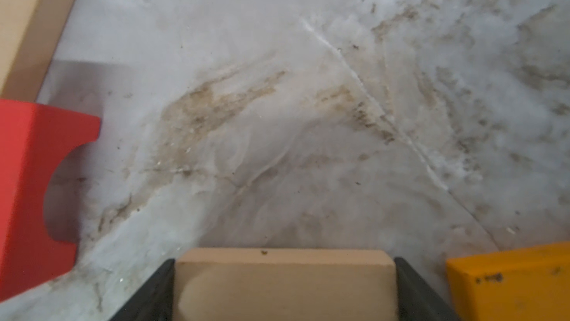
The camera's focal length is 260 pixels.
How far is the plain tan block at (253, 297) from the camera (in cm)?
8.5
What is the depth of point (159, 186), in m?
0.110
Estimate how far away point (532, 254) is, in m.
0.090
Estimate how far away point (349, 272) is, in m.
0.087
